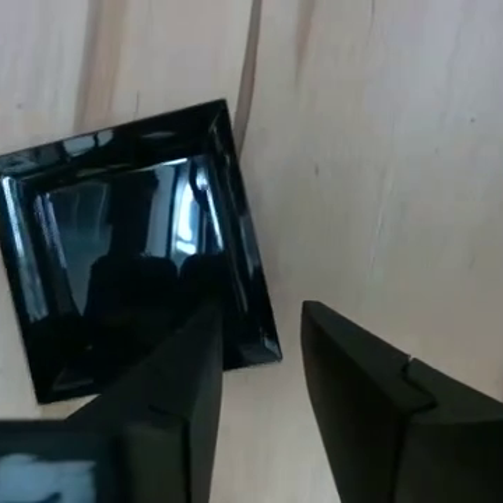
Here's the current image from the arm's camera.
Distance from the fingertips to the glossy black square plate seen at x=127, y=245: 4.4 centimetres.
